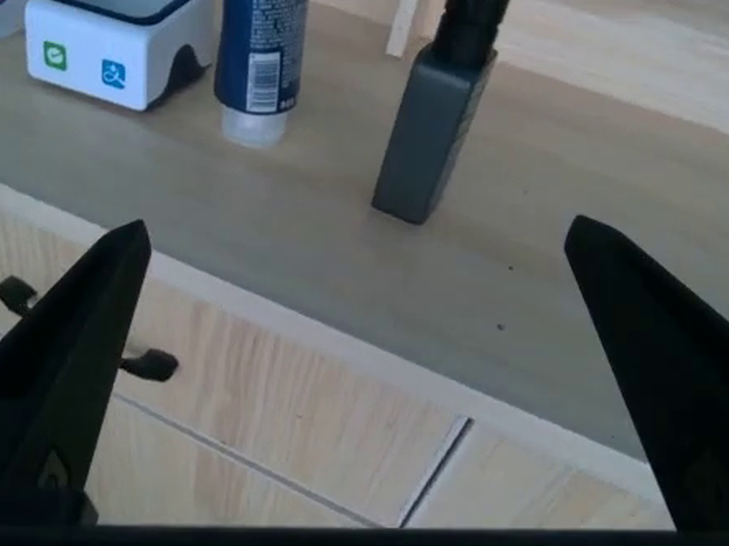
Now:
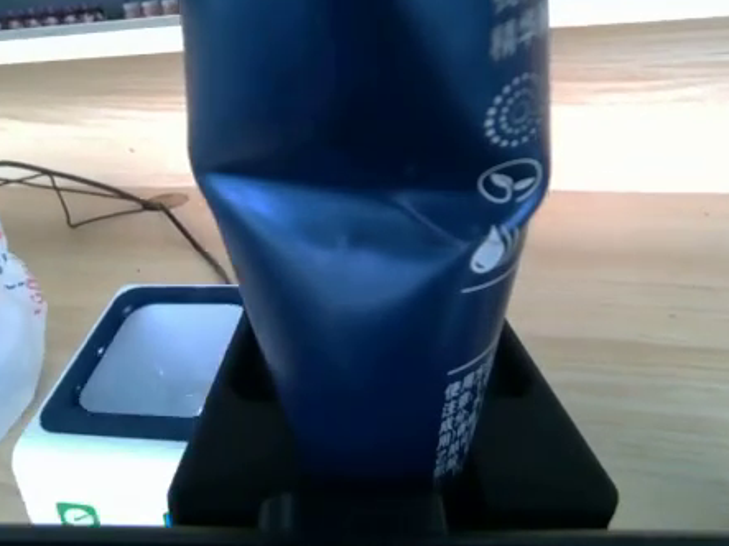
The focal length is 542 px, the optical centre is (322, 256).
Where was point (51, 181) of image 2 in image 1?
out of view
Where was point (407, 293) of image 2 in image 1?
moved
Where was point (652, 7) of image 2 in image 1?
out of view
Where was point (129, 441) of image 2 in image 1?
[93, 14]
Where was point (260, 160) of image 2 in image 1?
moved
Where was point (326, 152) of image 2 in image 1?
moved
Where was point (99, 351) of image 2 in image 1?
out of view
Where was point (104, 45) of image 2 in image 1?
out of view
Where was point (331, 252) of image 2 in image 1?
out of view
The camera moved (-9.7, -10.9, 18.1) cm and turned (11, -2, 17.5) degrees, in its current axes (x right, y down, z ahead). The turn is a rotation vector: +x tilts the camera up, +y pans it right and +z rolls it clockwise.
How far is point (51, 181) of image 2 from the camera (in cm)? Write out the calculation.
In image 1: out of view, so can't triangulate
Depth by eye ~ 61.4 cm
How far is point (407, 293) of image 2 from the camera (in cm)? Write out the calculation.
In image 1: it moved, so can't triangulate
Depth by eye ~ 5.2 cm
